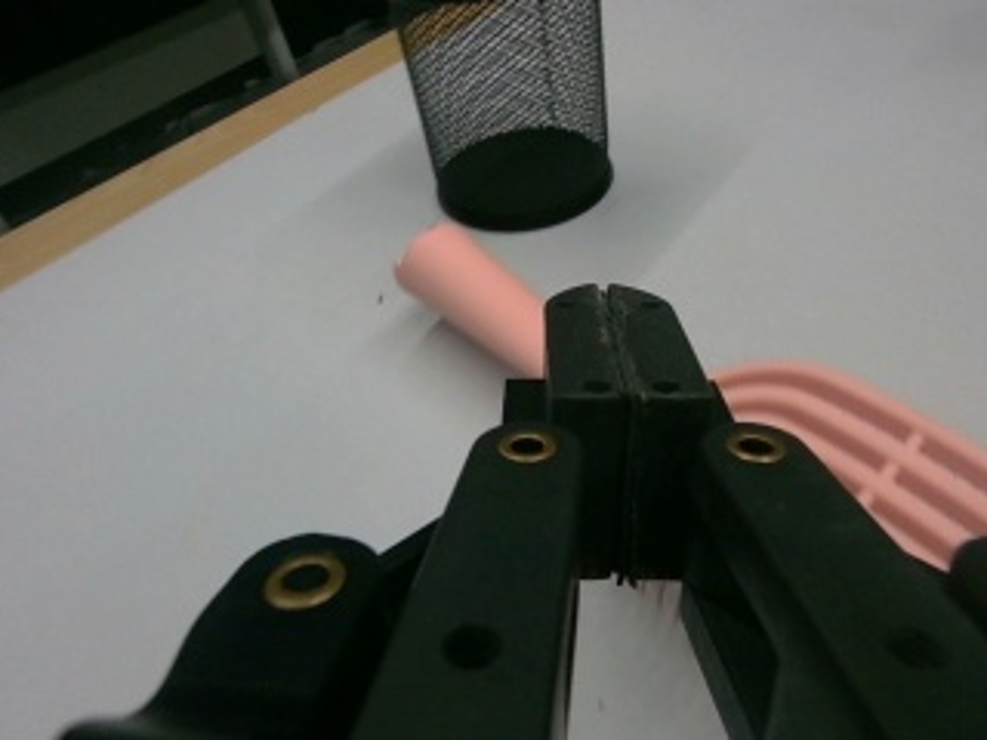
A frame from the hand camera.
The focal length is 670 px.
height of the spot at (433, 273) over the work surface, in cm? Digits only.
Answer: 3.2
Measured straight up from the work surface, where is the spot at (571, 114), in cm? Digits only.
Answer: 4.2
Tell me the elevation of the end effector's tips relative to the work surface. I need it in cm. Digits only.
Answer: 8.3
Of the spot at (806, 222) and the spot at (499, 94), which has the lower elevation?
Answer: spot at (806, 222)
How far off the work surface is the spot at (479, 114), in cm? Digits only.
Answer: 5.0
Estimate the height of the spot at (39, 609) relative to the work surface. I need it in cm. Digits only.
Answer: 0.0
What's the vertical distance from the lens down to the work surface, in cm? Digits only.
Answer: 16.5
